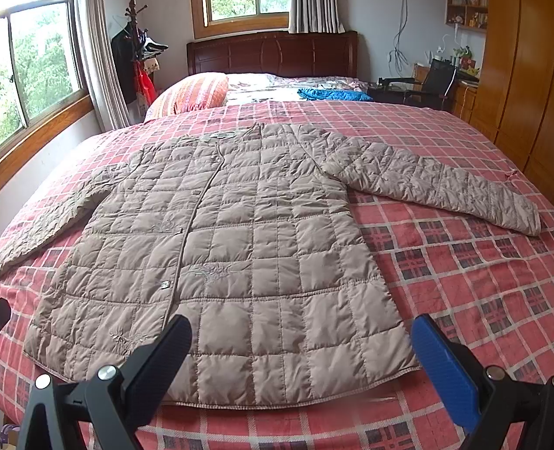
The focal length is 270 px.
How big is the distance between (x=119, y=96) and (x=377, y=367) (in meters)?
2.56

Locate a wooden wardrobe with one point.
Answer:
[544,67]

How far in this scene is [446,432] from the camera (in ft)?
0.47

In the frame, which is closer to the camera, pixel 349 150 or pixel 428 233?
pixel 428 233

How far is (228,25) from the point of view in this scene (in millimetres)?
2274

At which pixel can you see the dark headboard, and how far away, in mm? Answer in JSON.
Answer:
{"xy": [272, 51], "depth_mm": 2383}

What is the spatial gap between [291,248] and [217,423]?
212 millimetres

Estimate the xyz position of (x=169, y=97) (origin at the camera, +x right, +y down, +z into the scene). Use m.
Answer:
(-0.696, -0.814, 1.466)

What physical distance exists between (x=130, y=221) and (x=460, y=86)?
238.8 centimetres

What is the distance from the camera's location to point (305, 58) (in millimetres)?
2404

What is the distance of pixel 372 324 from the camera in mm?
236

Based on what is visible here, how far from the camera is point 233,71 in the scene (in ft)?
8.32

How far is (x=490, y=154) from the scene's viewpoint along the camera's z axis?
1.684ft

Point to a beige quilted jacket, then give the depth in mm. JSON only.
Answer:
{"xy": [231, 249], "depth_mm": 330}

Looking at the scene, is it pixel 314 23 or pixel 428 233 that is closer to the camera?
pixel 428 233

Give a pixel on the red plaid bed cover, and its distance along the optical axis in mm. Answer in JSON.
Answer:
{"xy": [495, 288], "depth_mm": 247}

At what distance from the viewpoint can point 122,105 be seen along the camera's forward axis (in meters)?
1.92

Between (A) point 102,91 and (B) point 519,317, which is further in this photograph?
(A) point 102,91

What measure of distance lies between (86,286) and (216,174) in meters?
0.29

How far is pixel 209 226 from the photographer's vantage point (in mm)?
365

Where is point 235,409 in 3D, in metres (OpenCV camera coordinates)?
(-0.040, 0.160, 0.192)
